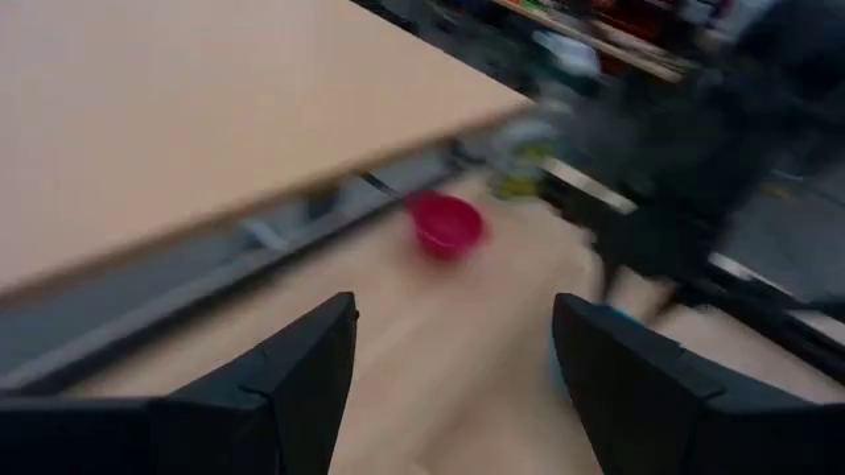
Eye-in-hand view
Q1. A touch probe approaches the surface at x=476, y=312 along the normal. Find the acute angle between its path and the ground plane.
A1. 90 degrees.

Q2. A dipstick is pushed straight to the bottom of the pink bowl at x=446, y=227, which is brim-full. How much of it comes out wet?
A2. 0.037m.

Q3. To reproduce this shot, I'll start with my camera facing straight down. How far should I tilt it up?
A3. 50 degrees.

